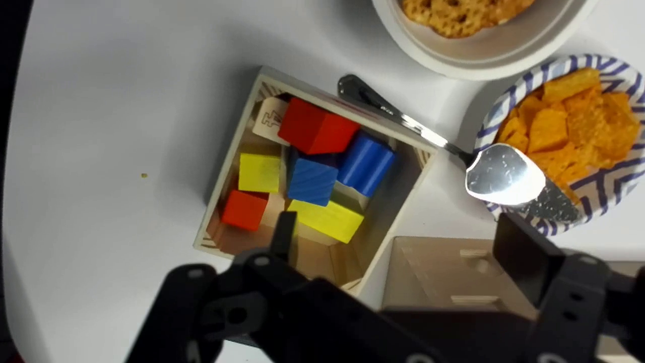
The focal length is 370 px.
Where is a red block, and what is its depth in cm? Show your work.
Location: (319, 131)
Endpoints: (308, 154), (326, 110)
Size in pixels = sqrt((326 - 308)^2 + (154 - 110)^2) = 48 px
Physical size: about 3.0 cm
Distance = focal length * physical size / size in pixels = 370 * 3.0 / 48 = 23.1 cm
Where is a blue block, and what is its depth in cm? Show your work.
Location: (368, 158)
Endpoints: (351, 187), (379, 140)
Size in pixels = sqrt((379 - 351)^2 + (187 - 140)^2) = 55 px
Physical size: about 4.1 cm
Distance = focal length * physical size / size in pixels = 370 * 4.1 / 55 = 27.6 cm
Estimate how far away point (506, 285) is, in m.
0.291
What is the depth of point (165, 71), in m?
0.273
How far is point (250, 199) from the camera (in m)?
0.279
